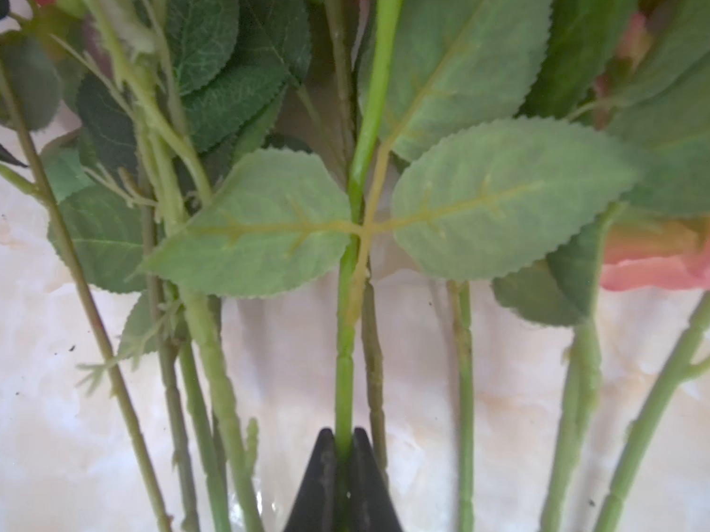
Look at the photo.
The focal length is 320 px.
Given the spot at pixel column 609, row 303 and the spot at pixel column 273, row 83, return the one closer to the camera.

The spot at pixel column 273, row 83 is nearer the lens.

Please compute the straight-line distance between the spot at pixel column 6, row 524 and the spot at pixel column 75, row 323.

About 87 mm.

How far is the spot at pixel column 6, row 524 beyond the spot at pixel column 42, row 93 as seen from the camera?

The spot at pixel column 6, row 524 sits 28 mm further back.

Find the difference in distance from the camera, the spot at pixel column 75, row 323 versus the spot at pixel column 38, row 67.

Roughly 30 mm farther from the camera.

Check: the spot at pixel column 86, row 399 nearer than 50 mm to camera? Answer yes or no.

No.

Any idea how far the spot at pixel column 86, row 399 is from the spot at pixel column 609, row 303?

About 213 mm.

